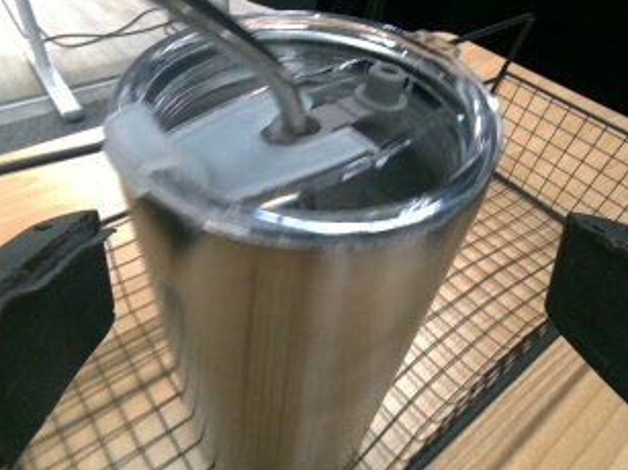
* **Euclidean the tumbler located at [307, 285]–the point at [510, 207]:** 30 cm
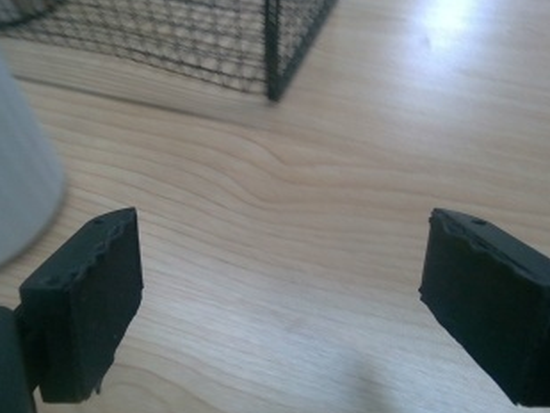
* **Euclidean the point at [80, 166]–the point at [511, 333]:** 19 cm
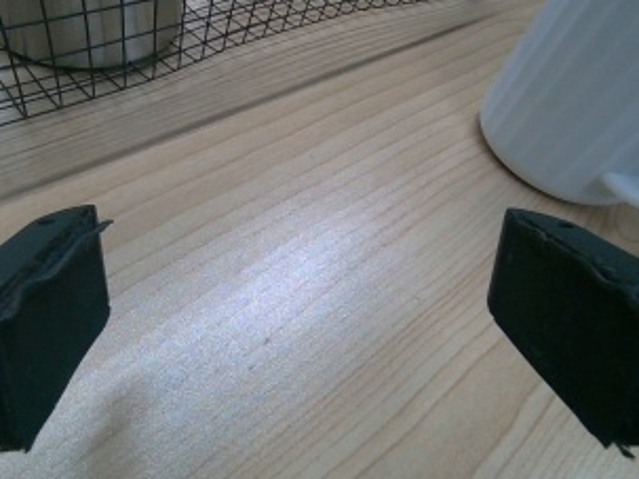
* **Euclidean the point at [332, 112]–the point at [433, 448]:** 14 cm
